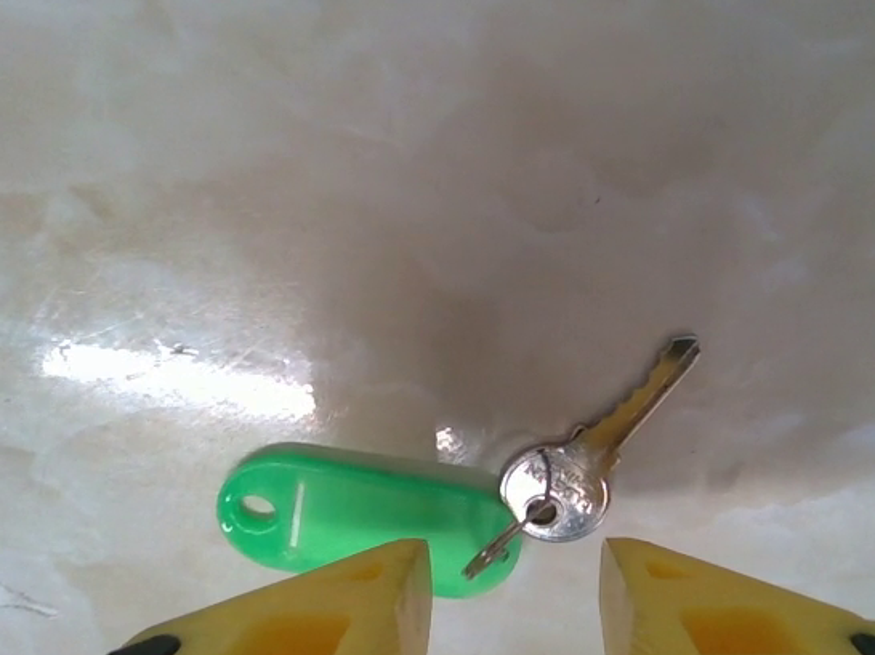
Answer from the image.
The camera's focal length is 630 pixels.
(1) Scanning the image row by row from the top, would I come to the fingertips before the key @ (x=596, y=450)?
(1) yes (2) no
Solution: 2
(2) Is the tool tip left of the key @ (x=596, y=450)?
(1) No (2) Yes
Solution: 2
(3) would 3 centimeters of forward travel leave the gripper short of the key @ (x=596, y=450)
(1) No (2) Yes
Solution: 1
